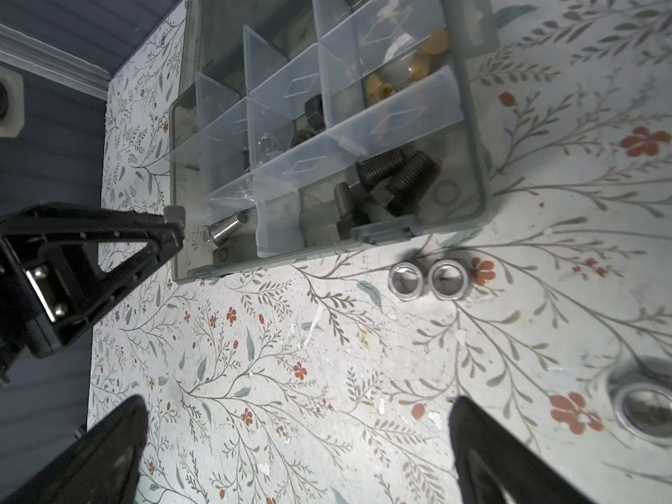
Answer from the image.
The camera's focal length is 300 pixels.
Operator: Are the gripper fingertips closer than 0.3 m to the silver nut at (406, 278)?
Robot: yep
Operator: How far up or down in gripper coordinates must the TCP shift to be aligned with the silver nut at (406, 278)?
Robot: down: 0.029 m
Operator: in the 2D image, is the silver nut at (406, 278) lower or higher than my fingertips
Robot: higher
